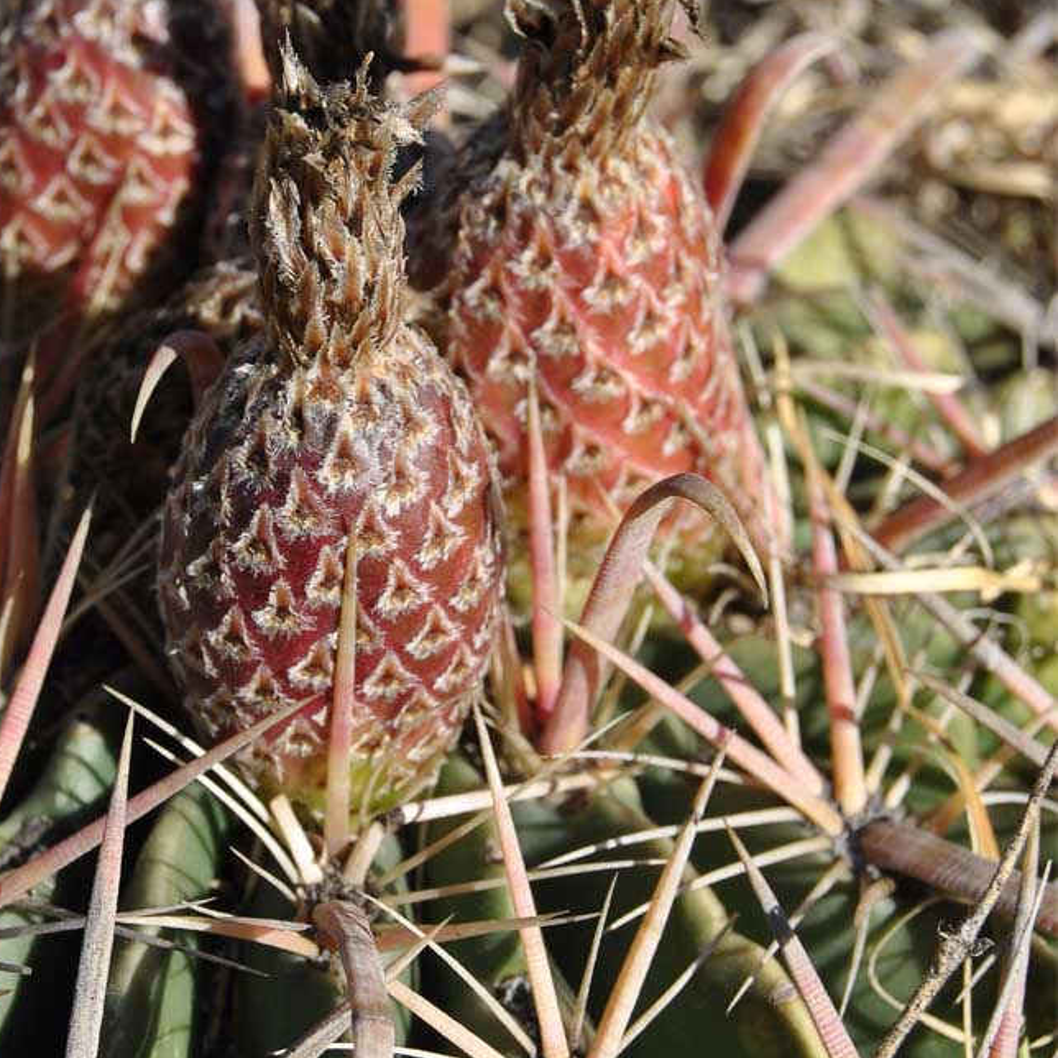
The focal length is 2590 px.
range to the red cactus fruit located at (x=332, y=480) (inches): 7
the cactus crown located at (x=331, y=217) observed depth (inches): 7
the red cactus fruit located at (x=332, y=480) len (inches): 2
